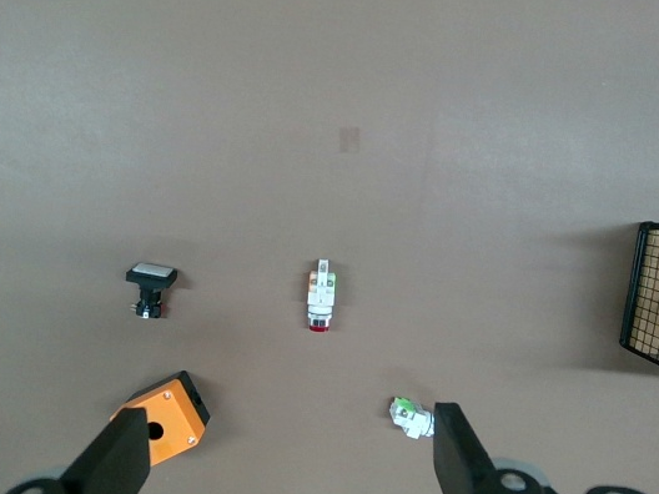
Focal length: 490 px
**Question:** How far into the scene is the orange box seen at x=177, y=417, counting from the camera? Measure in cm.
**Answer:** around 53.3 cm

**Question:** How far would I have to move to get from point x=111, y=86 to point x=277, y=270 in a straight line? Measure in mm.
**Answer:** around 291 mm

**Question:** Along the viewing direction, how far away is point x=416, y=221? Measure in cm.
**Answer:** around 58.3 cm

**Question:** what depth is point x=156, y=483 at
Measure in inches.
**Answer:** around 24.1 in

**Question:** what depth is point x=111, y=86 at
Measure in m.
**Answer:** around 0.557 m

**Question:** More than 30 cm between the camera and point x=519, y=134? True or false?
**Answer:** true

